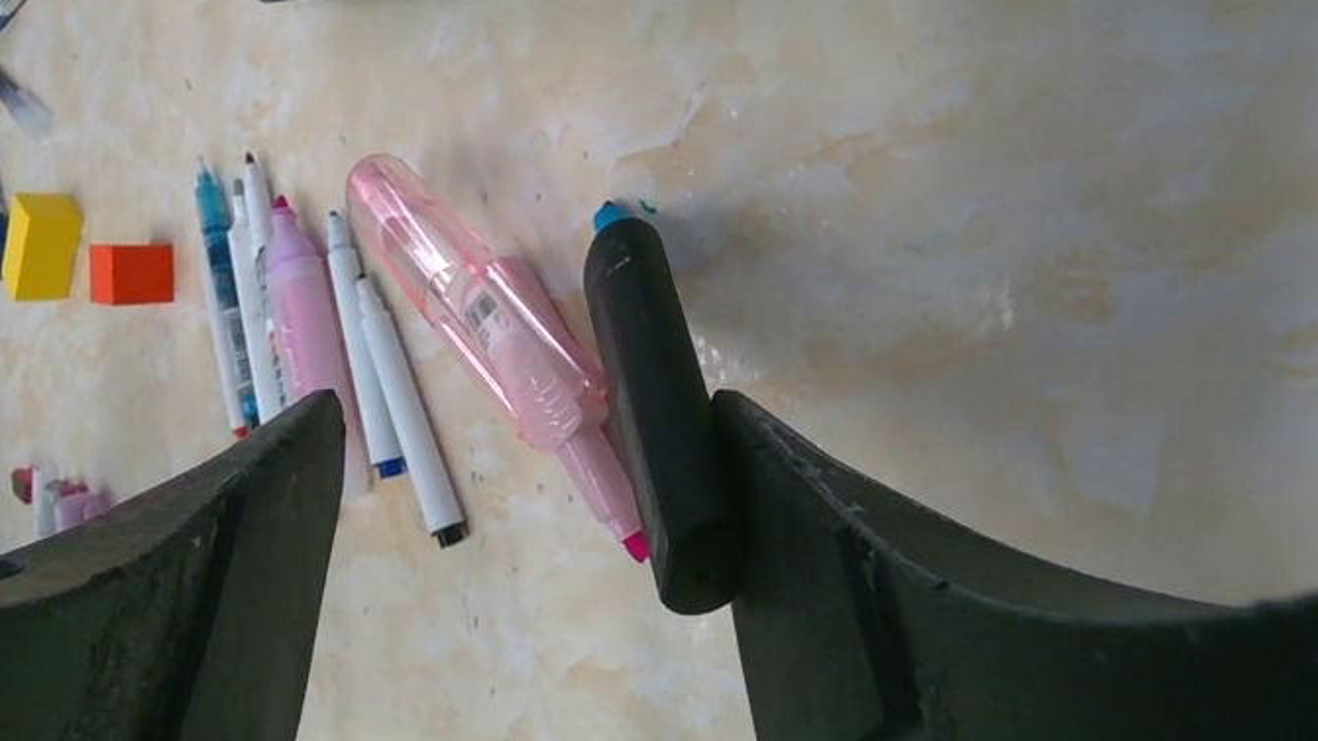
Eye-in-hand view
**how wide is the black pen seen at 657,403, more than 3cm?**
no

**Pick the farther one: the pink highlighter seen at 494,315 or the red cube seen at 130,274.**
the red cube

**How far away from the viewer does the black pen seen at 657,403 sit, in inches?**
5.5in

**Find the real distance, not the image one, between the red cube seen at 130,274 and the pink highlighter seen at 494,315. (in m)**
0.210m

